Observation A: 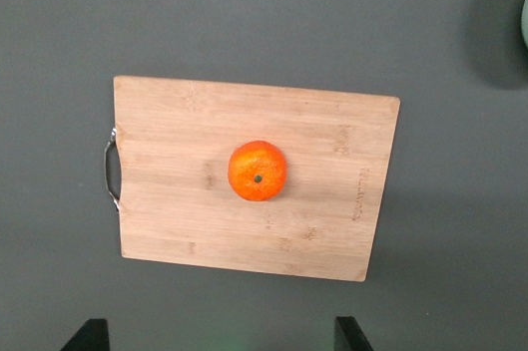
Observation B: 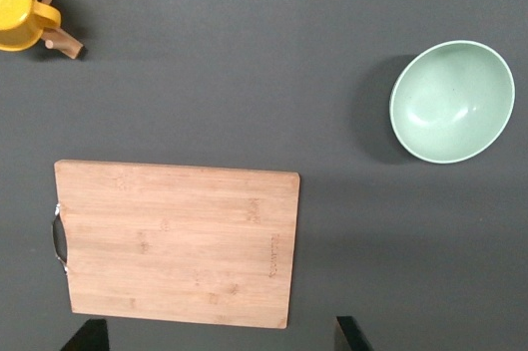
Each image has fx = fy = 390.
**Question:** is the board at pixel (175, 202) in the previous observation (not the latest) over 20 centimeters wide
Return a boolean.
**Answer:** true

